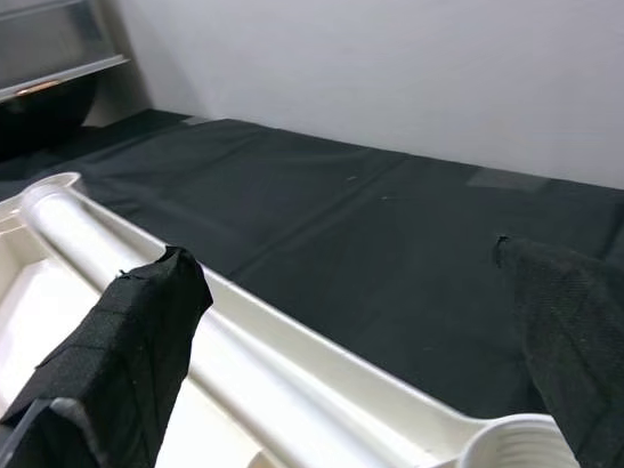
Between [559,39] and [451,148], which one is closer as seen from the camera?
[559,39]

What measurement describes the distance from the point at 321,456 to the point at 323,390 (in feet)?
0.094

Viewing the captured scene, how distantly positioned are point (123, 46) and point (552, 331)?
0.841m

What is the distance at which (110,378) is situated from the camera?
63 mm

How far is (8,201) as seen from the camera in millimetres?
423

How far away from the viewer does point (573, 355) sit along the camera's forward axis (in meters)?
0.075

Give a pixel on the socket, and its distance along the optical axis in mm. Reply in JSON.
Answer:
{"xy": [525, 461], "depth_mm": 147}

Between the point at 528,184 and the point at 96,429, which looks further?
the point at 528,184

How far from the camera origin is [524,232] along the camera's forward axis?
0.305 metres

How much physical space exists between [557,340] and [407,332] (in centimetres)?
16.7

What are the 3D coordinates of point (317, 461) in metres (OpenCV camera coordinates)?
(0.002, 0.083, 0.171)

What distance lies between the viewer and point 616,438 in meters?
0.065

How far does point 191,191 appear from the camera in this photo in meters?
0.452

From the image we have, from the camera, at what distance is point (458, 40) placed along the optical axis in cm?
37.8

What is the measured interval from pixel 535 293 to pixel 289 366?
14.3cm

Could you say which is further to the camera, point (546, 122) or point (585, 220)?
point (546, 122)

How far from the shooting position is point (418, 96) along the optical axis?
0.428 m

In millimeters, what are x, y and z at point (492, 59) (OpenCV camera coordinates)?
(145, -140, 365)
